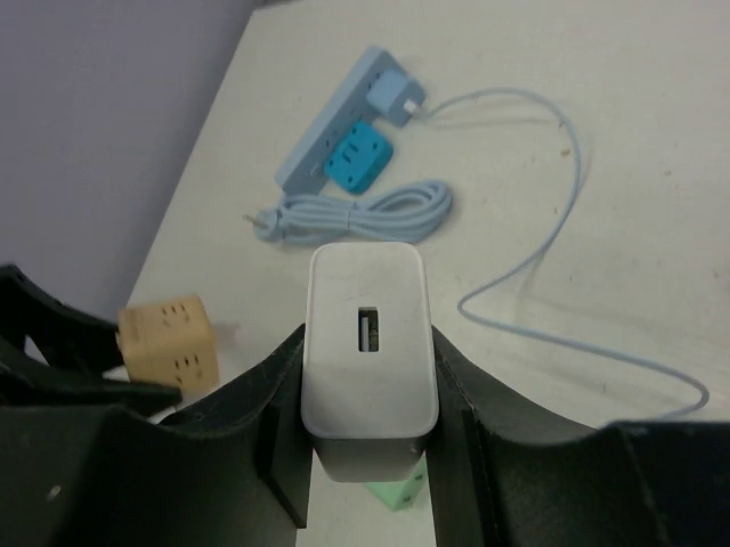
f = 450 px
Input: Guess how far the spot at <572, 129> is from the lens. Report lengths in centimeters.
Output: Its depth is about 33.9 cm.
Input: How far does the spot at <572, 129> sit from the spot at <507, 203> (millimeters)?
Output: It's about 72 mm.
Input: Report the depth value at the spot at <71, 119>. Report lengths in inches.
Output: The camera is 23.4 in from the spot at <71, 119>.
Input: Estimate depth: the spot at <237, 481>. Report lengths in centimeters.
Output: Its depth is about 6.1 cm.
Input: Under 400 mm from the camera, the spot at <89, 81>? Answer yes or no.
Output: no
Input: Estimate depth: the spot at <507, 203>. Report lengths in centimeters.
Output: The depth is 35.5 cm.
